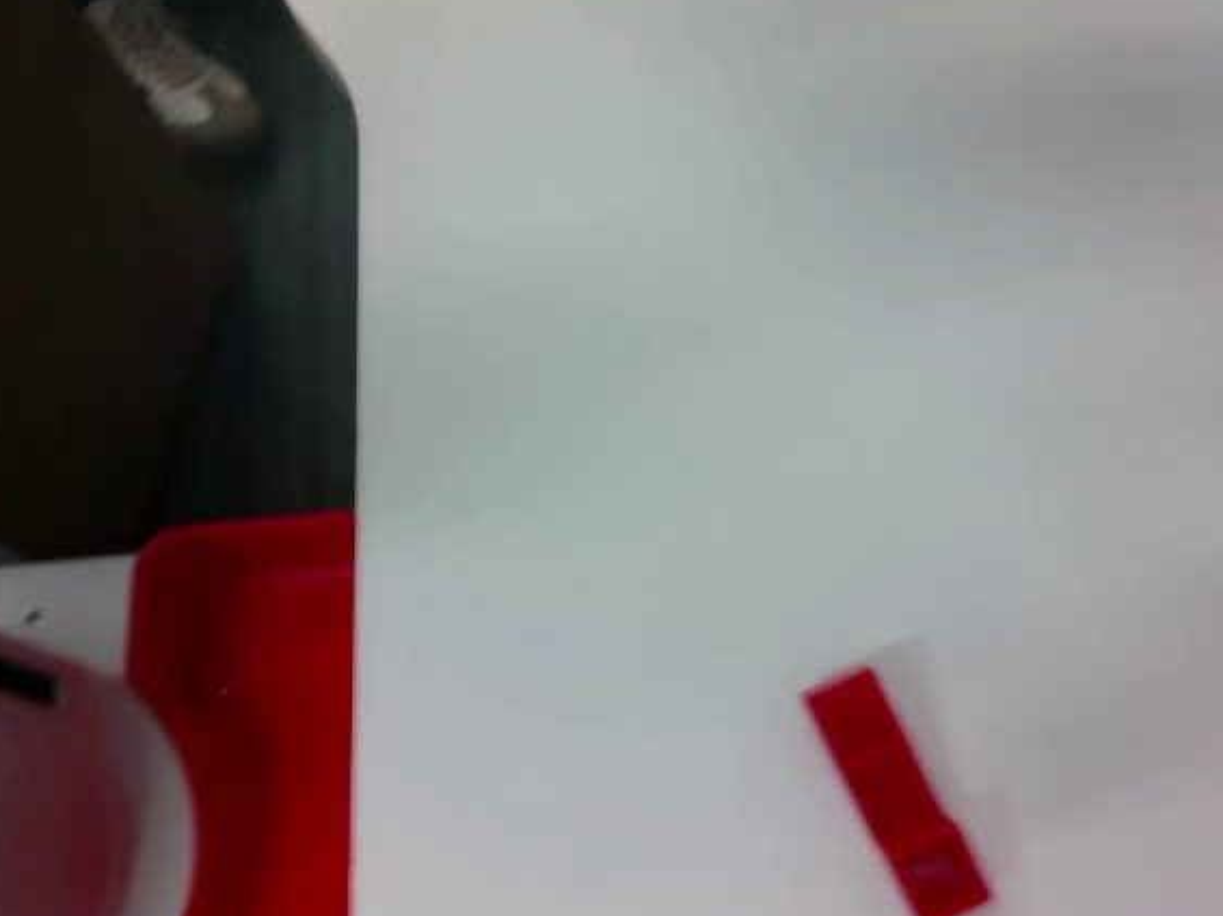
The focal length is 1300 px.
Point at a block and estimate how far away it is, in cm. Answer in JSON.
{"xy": [897, 800], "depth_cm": 26.5}
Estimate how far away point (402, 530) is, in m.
0.309
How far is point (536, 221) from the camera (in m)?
0.332
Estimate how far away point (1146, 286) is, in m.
0.300
